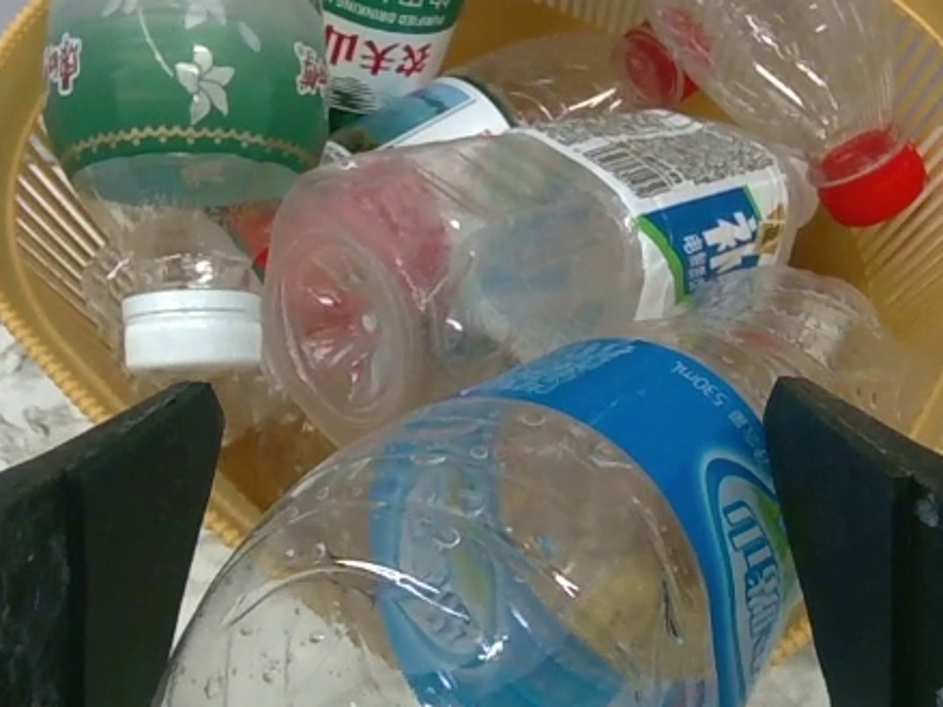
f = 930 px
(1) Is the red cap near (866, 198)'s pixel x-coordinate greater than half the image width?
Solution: Yes
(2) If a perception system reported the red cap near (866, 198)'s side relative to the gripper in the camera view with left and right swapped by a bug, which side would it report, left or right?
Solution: Left
